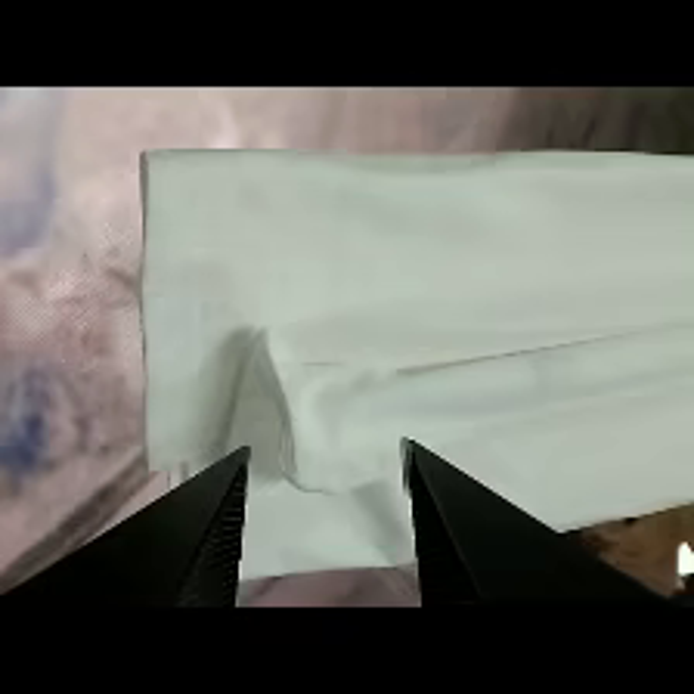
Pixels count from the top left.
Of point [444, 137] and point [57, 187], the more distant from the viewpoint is point [444, 137].
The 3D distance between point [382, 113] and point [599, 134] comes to one hundred twenty-four millimetres.
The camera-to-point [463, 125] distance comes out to three hundred fifty-one millimetres.
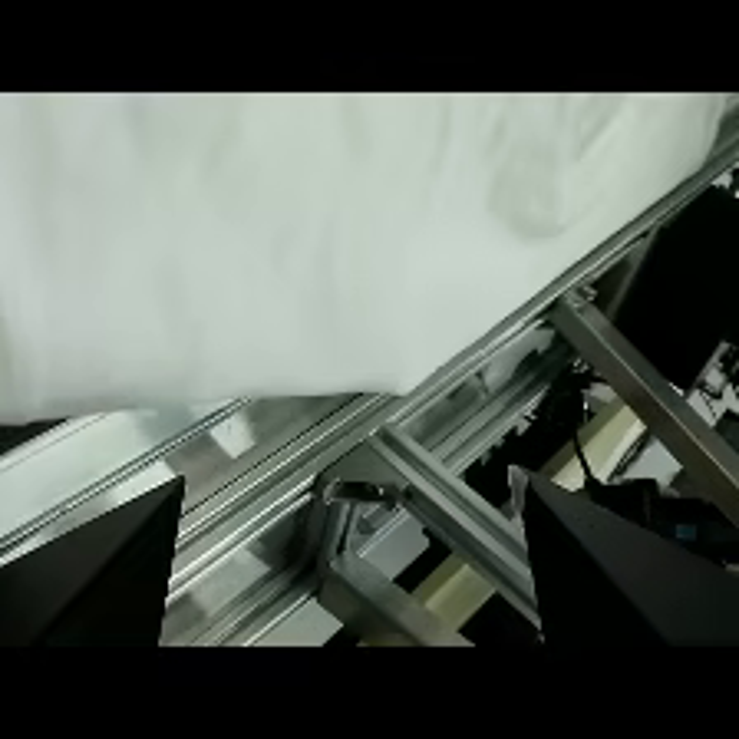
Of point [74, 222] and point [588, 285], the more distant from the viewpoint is point [588, 285].
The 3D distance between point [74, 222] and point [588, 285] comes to three hundred fifty-two millimetres.
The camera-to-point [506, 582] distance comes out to three hundred eighty-eight millimetres.
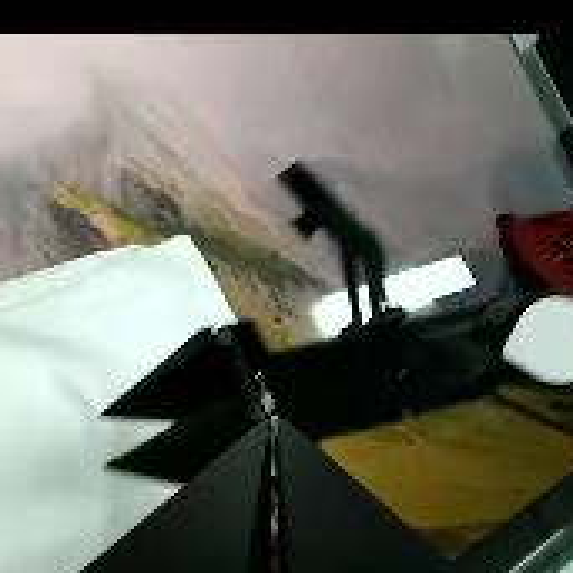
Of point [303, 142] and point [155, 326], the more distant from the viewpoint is point [303, 142].
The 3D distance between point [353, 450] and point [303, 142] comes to three hundred thirty-eight millimetres.
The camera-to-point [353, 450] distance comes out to seven hundred thirty-nine millimetres.
